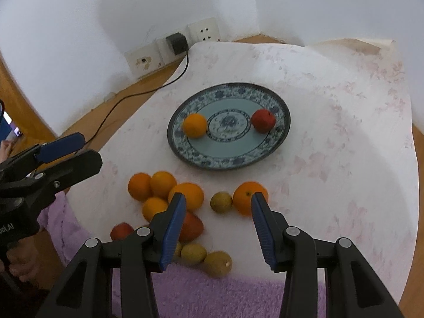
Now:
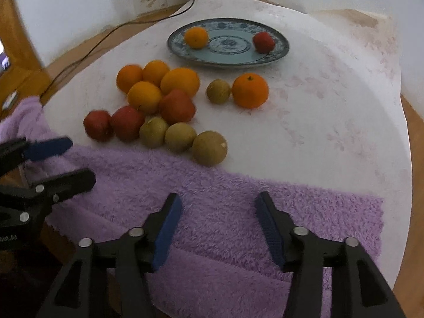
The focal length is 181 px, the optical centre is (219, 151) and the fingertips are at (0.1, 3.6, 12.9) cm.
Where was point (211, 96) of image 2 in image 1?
[215, 209]
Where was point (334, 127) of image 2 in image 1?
[335, 216]
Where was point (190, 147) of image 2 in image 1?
[202, 262]
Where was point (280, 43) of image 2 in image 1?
[281, 112]
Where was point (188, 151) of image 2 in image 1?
[201, 264]
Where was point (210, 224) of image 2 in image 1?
[221, 314]
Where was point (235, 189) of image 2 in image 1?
[238, 289]
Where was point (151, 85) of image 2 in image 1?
[161, 203]
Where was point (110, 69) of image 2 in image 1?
[120, 162]
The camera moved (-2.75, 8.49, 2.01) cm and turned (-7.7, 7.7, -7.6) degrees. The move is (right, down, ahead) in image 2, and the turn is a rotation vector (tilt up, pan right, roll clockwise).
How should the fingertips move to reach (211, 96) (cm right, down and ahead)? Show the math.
Match in image 1: (215, 209)
Lens distortion: small
With the camera's turn undone = (215, 209) rotated by (7.7, -7.7, 7.6) degrees = (185, 181)
Disparity in y = 181 - 96 = 85 px
Pixels from centre = 181 - 151 = 30 px
Depth = (focal length * move down - pixels from centre * move ahead) / disparity = (181 * 8.49 - 30 * 2.01) / 85 = (1536.69 - 60.3) / 85 = 1476.39 / 85 = 17.4 cm
Right of the camera = (x - centre x) * depth / focal length = (211 - 219) * 17.4 / 181 = -0.8 cm
Down from the camera = (y - centre y) * depth / focal length = (96 - 151) * 17.4 / 181 = -5.3 cm
Offset = (right, down, depth) - fingertips = (-0.8, -5.3, 17.4) - (0.1, 3.6, 12.9) = (-0.9, -8.9, 4.5) cm
Would closing now pinch that exact spot? no
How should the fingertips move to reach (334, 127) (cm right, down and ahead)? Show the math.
Match in image 1: (335, 216)
Lens distortion: too large to triangulate
Depth: about 16.1 cm
Right of the camera: about 12.0 cm
Down from the camera: about -2.4 cm
Offset = (right, down, depth) - fingertips = (12.0, -2.4, 16.1) - (0.1, 3.6, 12.9) = (11.9, -6.0, 3.2) cm
Would closing now pinch that exact spot? no
